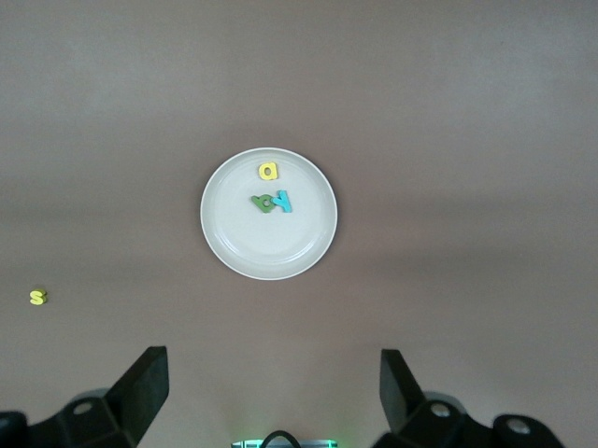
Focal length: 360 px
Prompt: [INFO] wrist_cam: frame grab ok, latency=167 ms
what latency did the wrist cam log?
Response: It logged a latency of 167 ms.

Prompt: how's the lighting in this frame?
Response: Soft and a bit dim

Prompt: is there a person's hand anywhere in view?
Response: No, there's no hand in view.

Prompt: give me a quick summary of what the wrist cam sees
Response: A round white plate with three colourful letter pieces on it sits on a plain grey-brown surface, with a yellow letter off to the left and black gripper parts at the bottom edge.

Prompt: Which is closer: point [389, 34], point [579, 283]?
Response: It looks like point [389, 34] is nearer.

